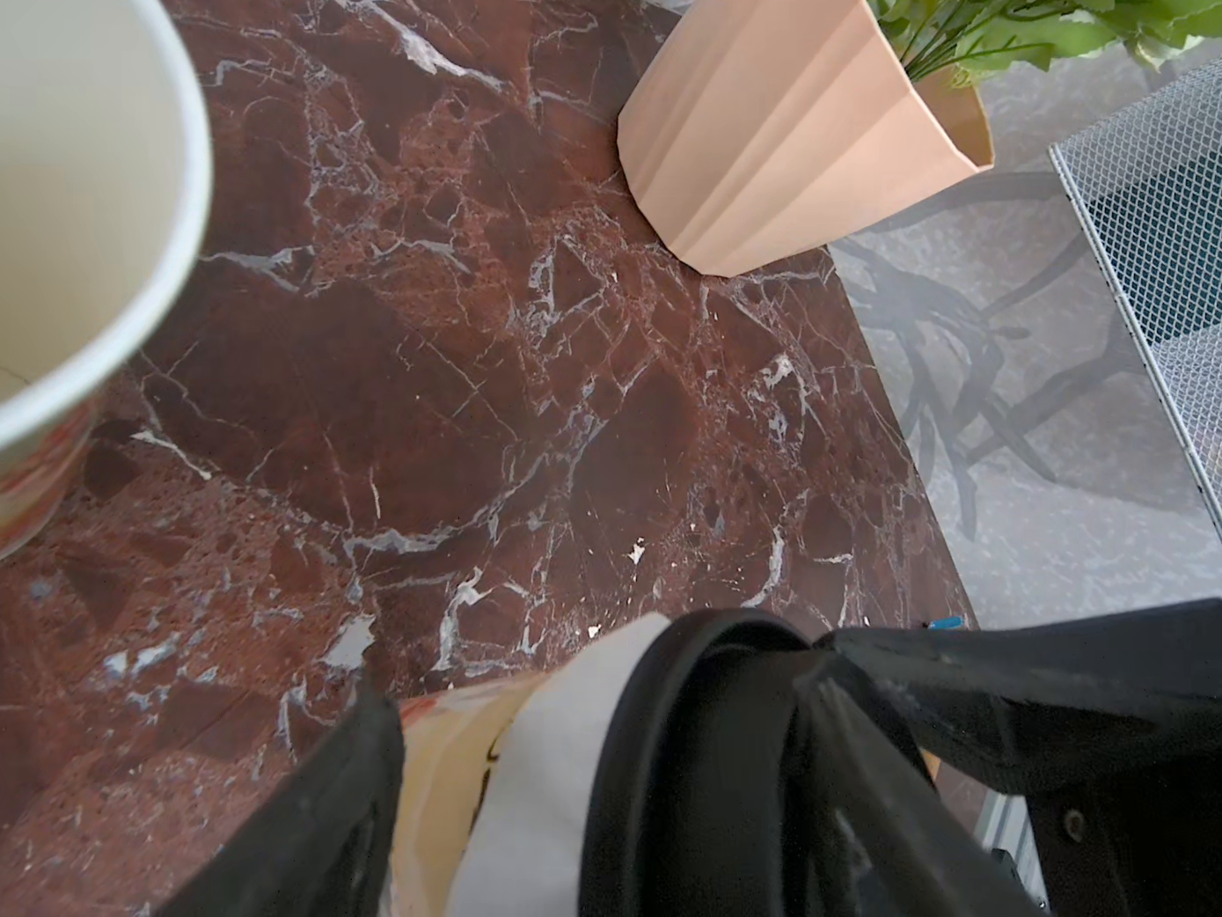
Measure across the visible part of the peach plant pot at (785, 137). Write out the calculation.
Real span ≈ 17.9 cm
Edges: (622, 164), (877, 25)
Apparent span = √((877 - 622)² + (164 - 25)²) = 290 px
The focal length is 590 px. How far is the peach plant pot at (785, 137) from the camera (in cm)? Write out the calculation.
Depth = focal length · real span / apparent span = 590 · 17.9 / 290 = 36.4 cm
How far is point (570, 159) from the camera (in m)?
0.40
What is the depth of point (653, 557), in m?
0.34
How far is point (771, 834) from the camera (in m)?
0.08
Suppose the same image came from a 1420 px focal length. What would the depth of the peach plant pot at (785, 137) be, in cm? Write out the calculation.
Depth = focal length · real span / apparent span = 1420 · 17.9 / 290 = 87.6 cm
